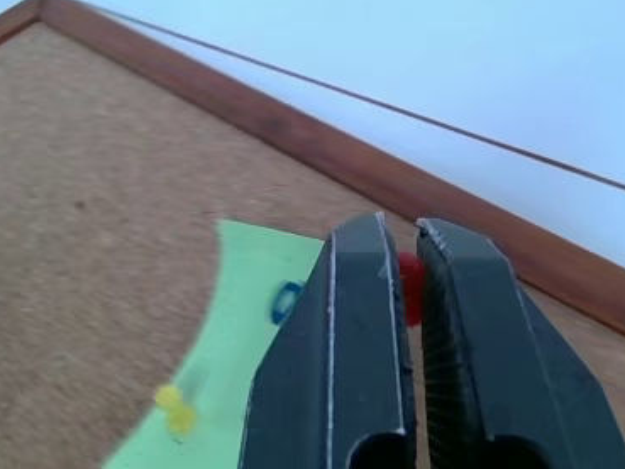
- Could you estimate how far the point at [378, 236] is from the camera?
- approx. 3.4 inches
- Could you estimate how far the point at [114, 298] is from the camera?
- approx. 7.9 inches
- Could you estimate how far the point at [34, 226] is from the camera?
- approx. 8.9 inches
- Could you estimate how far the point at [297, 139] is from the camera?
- approx. 9.0 inches
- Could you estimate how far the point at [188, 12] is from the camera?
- approx. 11.6 inches
